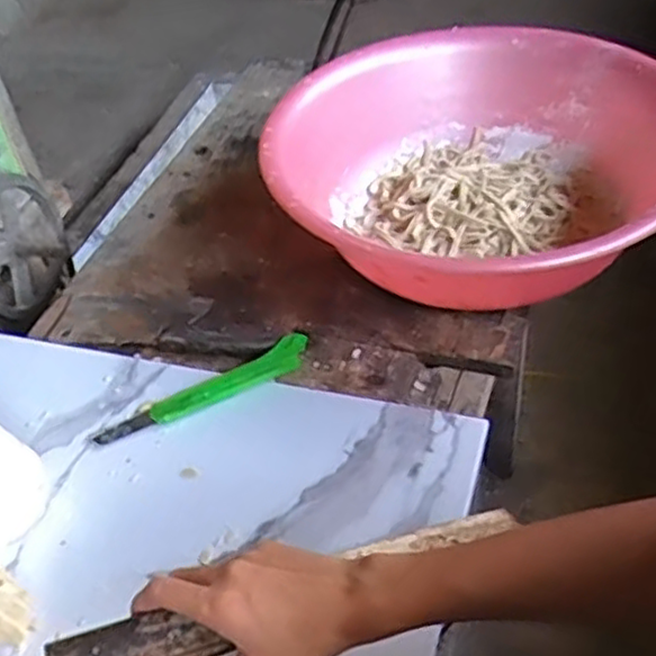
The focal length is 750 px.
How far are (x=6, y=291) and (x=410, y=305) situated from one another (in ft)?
2.116

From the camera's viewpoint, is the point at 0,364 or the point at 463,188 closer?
the point at 0,364

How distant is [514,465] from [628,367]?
17.87 inches

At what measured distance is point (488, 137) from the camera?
0.879 meters

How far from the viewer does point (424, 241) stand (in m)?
0.742

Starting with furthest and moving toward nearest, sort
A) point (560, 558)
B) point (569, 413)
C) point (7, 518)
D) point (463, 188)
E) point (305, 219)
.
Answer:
point (569, 413), point (463, 188), point (305, 219), point (7, 518), point (560, 558)

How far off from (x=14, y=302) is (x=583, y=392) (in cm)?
124.9

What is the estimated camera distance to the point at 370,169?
0.854 meters

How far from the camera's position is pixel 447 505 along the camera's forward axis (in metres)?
0.547

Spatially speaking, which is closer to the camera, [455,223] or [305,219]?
[305,219]

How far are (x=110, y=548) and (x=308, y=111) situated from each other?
0.466m

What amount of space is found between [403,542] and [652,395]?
1471 millimetres

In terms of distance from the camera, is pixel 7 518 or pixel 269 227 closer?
pixel 7 518

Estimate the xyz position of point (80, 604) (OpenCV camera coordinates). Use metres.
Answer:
(-0.172, 0.193, 0.522)

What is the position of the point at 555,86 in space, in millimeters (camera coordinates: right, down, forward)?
(256, -272, 844)

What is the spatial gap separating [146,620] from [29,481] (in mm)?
214

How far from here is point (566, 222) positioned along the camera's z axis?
0.757m

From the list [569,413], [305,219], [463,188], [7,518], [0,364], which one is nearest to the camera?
[7,518]

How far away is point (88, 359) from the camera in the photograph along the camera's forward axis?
2.277ft

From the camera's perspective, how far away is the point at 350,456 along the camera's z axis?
0.580 metres

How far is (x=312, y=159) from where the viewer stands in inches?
30.57

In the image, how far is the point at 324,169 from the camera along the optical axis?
0.794 m

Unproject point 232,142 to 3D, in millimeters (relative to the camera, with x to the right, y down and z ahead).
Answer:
(-121, -235, 971)
